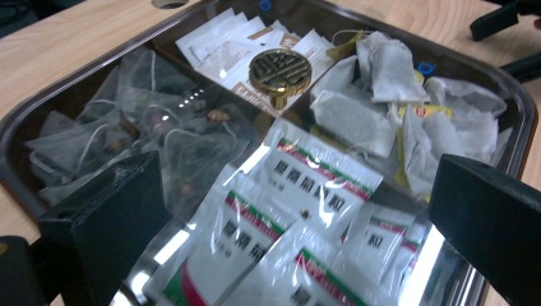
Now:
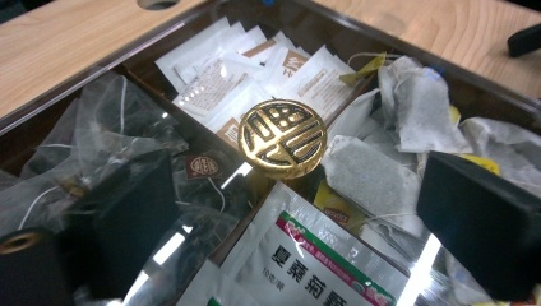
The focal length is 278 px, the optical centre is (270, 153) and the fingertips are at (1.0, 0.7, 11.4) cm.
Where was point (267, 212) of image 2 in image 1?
[270, 138]
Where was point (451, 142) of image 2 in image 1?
[414, 93]
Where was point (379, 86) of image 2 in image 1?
[357, 54]
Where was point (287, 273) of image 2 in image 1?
[286, 179]
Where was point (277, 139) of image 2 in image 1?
[276, 72]
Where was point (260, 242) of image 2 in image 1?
[265, 162]
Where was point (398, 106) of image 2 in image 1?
[372, 69]
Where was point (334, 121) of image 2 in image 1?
[321, 79]
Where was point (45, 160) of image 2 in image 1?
[92, 115]
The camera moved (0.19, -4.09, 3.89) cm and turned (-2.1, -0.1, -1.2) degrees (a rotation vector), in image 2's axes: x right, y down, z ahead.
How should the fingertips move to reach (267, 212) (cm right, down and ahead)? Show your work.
Same point in image 1: (270, 138)
Lens distortion: small
Corrected for the turn = (270, 138) rotated by (2.1, 0.1, 1.2) degrees = (271, 128)
Disparity in y = 128 − 212 = -84 px
Pixels from centre = 128 − 153 = -25 px
Depth = (focal length × move down − pixels from centre × move ahead) / disparity = (278 × (-4.09) − (-25) × 3.89) / (-84) = (-1137.02 − (-97.25)) / (-84) = -1039.77 / (-84) = 12.4 cm
Right of the camera = (x − centre x) × depth / focal length = (267 − 270) × 12.4 / 278 = -0.1 cm
Down from the camera = (y − centre y) × depth / focal length = (212 − 153) × 12.4 / 278 = 2.6 cm
From the fingertips = (right, down, depth) − fingertips = (-0.1, 2.6, 12.4) − (1.0, 0.7, 11.4) = (-1.1, 1.9, 1.0) cm
Would the fingertips close on that exact spot? no
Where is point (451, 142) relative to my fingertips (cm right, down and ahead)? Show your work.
Same point in image 1: (414, 93)
Lens distortion: small
Corrected for the turn = (414, 93) rotated by (2.1, 0.1, 1.2) degrees = (417, 85)
Disparity in y = 85 − 142 = -57 px
Pixels from centre = 85 − 153 = -68 px
Depth = (focal length × move down − pixels from centre × move ahead) / disparity = (278 × (-4.09) − (-68) × 3.89) / (-57) = (-1137.02 − (-264.52)) / (-57) = -872.5 / (-57) = 15.3 cm
Right of the camera = (x − centre x) × depth / focal length = (451 − 270) × 15.3 / 278 = 10.0 cm
Down from the camera = (y − centre y) × depth / focal length = (142 − 153) × 15.3 / 278 = -0.6 cm
From the fingertips = (right, down, depth) − fingertips = (10.0, -0.6, 15.3) − (1.0, 0.7, 11.4) = (9.0, -1.3, 3.9) cm
Would the fingertips close on that exact spot? no
